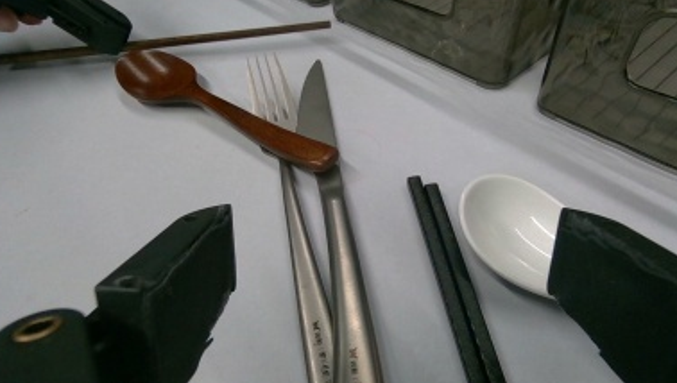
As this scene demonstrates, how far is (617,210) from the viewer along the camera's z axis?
15.2 centimetres

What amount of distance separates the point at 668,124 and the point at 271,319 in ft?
0.575

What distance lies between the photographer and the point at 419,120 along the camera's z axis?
0.672ft

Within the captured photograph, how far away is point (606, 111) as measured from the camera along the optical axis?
6.68 inches

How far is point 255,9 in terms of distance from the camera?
0.326 m

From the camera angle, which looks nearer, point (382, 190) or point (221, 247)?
point (221, 247)

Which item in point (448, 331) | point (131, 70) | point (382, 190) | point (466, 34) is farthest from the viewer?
point (131, 70)

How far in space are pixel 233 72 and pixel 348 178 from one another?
0.430 feet

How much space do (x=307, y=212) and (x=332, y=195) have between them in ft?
0.043

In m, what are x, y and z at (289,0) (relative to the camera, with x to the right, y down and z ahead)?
(-0.041, -0.161, 0.330)

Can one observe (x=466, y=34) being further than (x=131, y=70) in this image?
No

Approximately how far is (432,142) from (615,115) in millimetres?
80

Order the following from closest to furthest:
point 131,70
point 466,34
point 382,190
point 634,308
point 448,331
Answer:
point 634,308
point 448,331
point 382,190
point 466,34
point 131,70

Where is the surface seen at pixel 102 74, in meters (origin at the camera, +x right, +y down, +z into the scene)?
(-0.170, -0.085, 0.286)

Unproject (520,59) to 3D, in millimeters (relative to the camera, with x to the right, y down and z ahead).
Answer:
(99, -72, 209)

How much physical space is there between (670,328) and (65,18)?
1.099 feet

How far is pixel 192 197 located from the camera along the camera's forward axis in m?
0.190

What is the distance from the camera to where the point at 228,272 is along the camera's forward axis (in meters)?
0.088

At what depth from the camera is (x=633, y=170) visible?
0.537 feet

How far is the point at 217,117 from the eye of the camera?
0.217m

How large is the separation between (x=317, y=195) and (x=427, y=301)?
6.9cm

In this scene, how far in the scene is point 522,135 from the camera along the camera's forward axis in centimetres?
18.8

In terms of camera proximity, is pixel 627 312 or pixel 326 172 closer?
pixel 627 312
